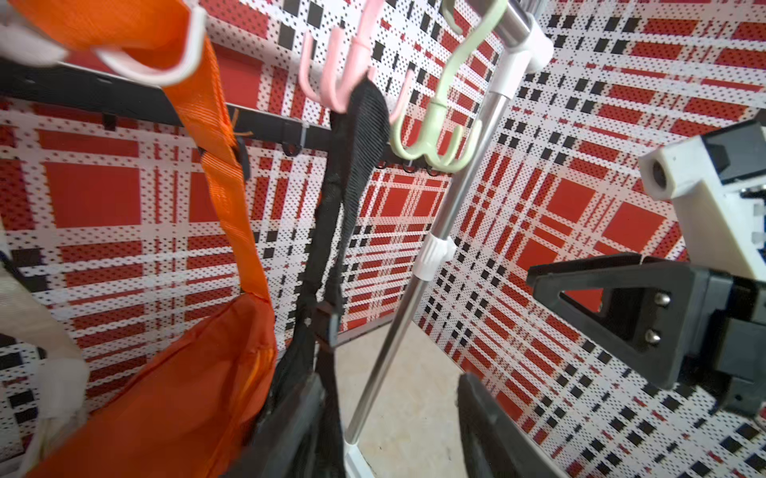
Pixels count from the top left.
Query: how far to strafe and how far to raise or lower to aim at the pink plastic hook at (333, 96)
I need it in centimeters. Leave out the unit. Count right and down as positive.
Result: [-2.9, -8.5]
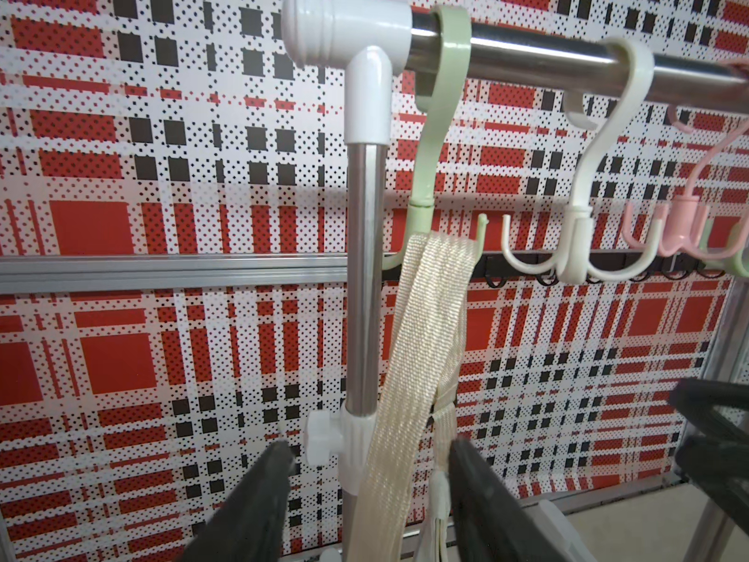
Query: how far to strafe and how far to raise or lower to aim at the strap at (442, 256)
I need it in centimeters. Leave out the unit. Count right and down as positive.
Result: [3.5, -3.0]
